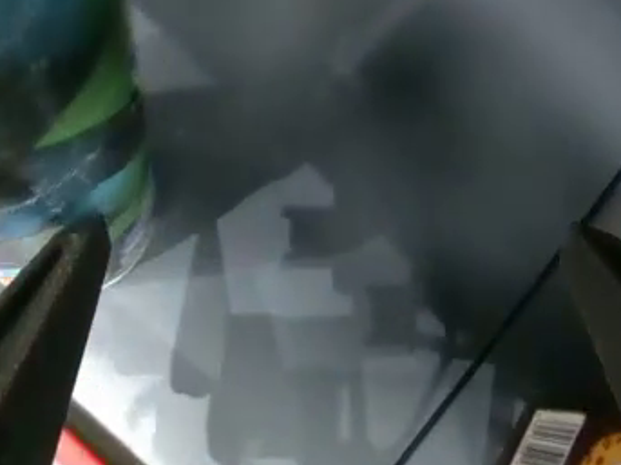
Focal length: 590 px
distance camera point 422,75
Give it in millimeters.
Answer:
252 millimeters
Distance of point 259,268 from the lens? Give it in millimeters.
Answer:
226 millimeters
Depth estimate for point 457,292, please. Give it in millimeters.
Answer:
236 millimeters
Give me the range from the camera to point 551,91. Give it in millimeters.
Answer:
261 millimeters
